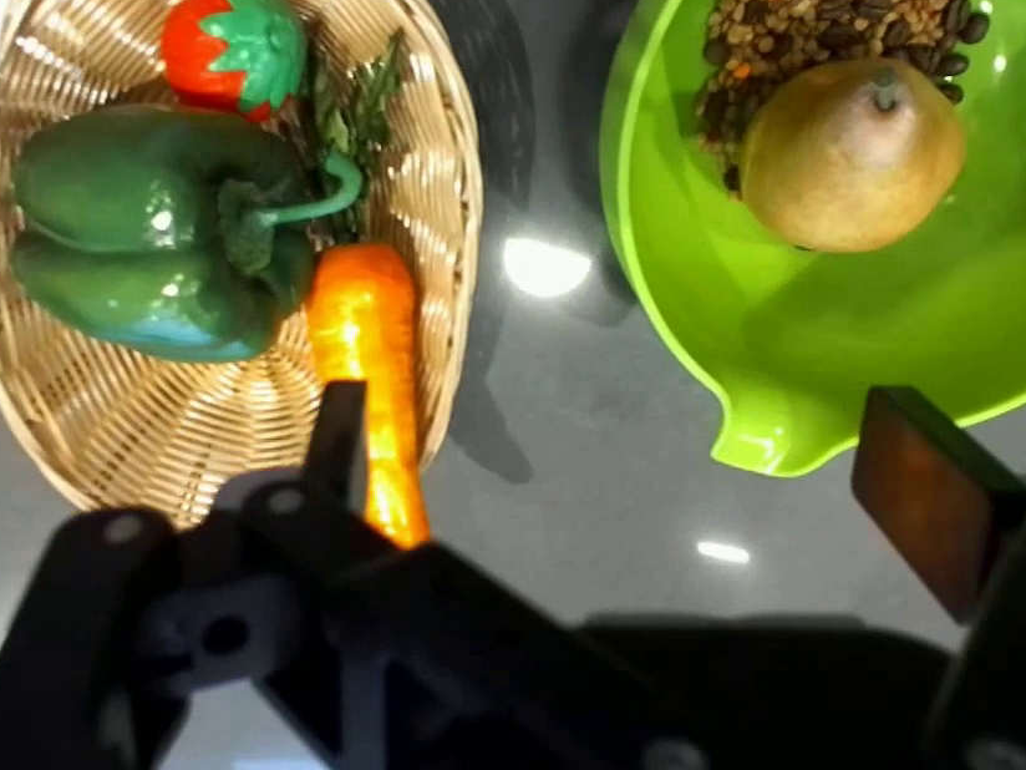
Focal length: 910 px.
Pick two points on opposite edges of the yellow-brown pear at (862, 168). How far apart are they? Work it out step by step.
True span ≈ 6.3 cm
Edges: (781, 87), (919, 225)
Span in pixels = √((919 - 781)² + (225 - 87)²) = 195 px
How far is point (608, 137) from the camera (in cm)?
27.7
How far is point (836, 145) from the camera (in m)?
0.266
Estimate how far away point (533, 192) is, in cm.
35.1
